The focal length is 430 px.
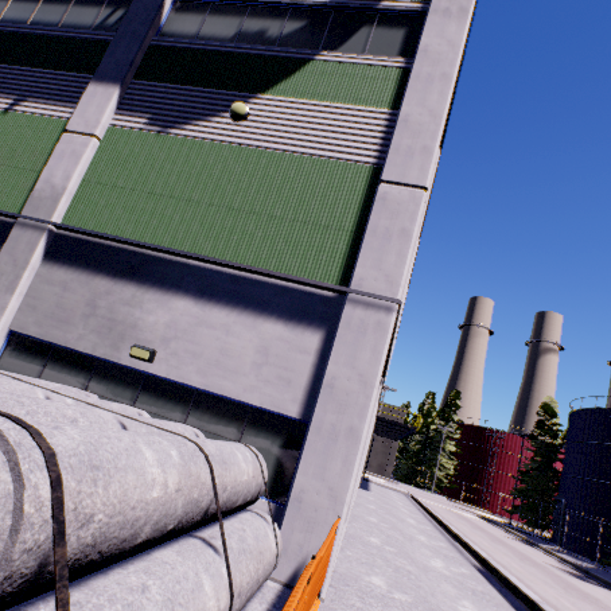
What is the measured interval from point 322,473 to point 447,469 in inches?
2738

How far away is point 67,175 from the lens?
1019 cm

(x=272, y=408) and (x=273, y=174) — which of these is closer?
(x=272, y=408)

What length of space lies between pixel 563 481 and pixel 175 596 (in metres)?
47.4

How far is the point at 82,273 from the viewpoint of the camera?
9.46 meters

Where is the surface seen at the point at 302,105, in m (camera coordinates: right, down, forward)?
(-0.10, -4.67, 10.16)

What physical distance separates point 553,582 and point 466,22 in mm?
19874

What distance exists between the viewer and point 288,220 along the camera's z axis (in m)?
9.20

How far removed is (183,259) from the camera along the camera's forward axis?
364 inches

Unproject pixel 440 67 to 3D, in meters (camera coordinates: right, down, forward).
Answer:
(2.96, -5.22, 9.69)

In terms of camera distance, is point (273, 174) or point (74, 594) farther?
point (273, 174)

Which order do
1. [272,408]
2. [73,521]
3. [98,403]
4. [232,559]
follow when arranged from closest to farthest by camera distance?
[73,521] → [232,559] → [98,403] → [272,408]

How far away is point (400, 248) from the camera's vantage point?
8.40 m

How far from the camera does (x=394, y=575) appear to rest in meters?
9.81

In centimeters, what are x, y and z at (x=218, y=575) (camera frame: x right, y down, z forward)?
(-84, 260, 408)

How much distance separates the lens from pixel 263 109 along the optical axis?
405 inches

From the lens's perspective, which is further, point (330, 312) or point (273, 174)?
point (273, 174)

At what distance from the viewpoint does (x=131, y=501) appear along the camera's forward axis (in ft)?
9.76

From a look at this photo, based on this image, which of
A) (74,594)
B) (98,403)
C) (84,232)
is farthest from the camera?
(84,232)

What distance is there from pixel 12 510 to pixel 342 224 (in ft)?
25.5

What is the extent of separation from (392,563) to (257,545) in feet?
23.0

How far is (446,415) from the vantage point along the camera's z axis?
232 feet

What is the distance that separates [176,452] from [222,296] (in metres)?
5.07
